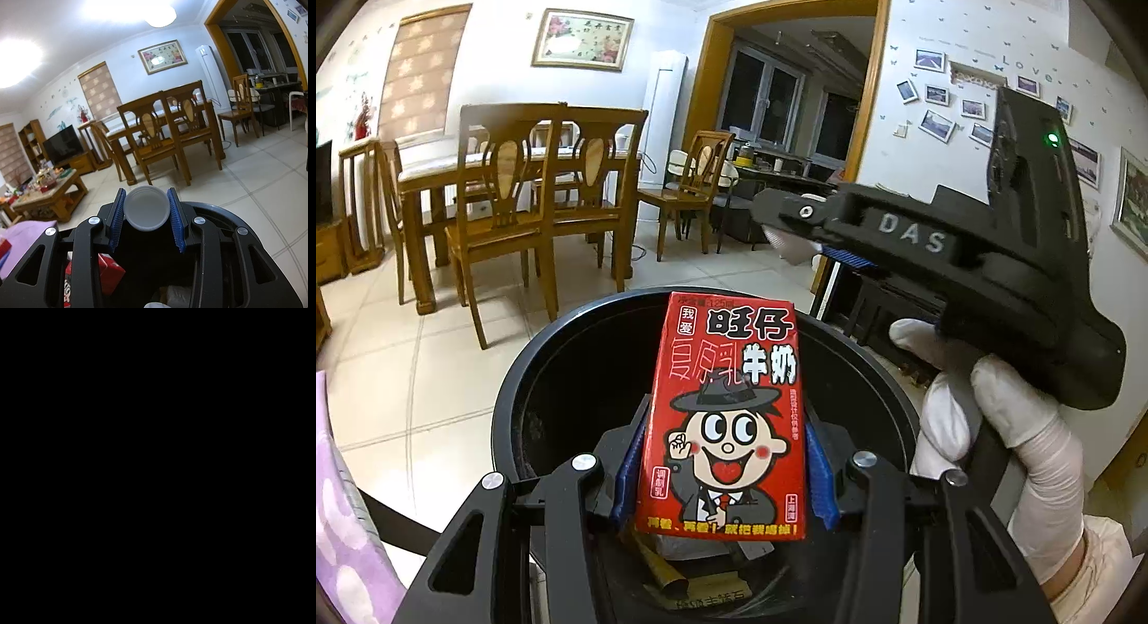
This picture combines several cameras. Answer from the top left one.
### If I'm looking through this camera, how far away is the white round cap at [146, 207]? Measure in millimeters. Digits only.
111

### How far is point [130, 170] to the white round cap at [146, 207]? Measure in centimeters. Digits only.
198.0

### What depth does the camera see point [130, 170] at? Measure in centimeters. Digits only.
205.4

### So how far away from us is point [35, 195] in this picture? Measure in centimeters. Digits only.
163.3

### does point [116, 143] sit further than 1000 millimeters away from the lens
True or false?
true

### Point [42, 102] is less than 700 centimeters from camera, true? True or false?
true

